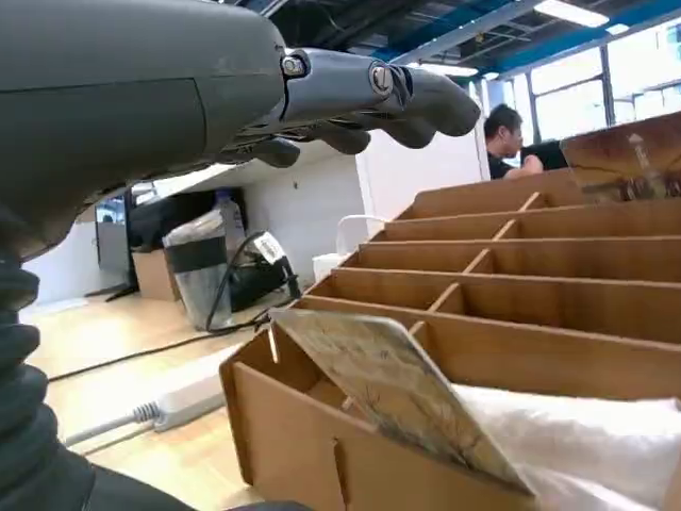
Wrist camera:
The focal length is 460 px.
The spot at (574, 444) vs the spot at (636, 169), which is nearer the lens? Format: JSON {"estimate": "spot at (574, 444)"}
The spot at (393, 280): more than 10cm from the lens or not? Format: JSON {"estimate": true}
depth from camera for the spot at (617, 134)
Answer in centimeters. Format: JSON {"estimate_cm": 15.7}
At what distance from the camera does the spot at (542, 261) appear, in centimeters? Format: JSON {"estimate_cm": 17.8}
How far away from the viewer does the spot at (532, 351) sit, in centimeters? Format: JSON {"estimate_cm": 14.0}
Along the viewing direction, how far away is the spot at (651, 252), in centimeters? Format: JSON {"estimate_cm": 14.6}
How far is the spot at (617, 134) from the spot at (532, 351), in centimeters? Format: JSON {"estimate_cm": 8.4}
